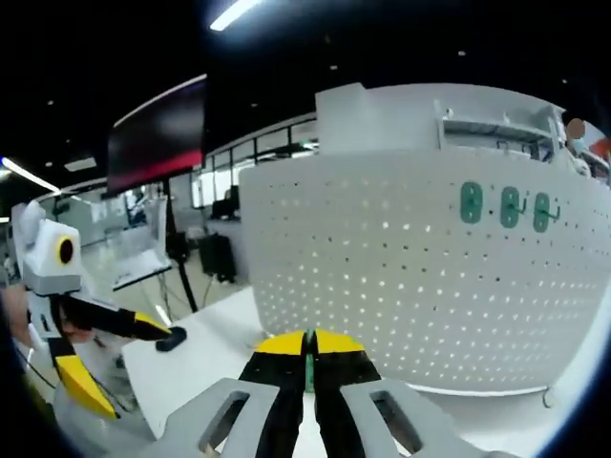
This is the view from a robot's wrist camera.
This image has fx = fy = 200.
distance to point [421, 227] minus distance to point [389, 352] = -58 millimetres.
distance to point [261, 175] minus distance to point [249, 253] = -69 millimetres.
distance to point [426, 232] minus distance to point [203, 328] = -245 millimetres.
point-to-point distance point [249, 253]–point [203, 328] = 274 millimetres.
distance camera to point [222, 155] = 4884 millimetres.
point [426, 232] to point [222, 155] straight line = 5754 millimetres.
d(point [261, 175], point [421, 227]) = 257 millimetres.
